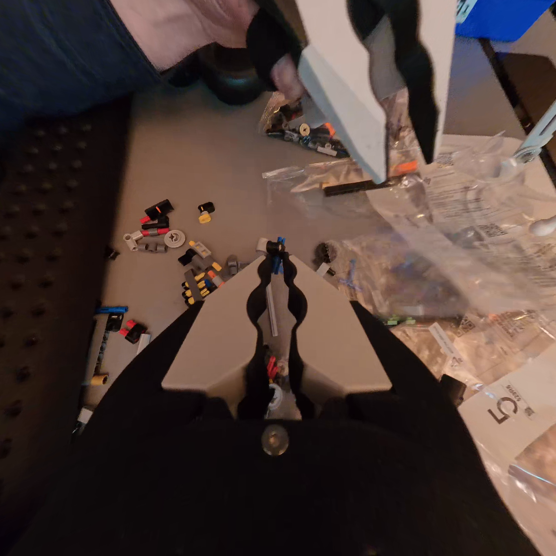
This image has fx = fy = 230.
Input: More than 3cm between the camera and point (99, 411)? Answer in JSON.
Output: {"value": true}
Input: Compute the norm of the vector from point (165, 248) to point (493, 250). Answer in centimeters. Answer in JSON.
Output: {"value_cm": 30.4}
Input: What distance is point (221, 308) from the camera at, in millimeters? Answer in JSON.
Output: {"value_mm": 90}
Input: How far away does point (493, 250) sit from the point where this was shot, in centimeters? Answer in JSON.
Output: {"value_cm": 21.6}
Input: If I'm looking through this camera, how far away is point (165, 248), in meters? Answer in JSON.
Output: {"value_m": 0.219}
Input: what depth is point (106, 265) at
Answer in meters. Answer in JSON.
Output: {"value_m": 0.214}
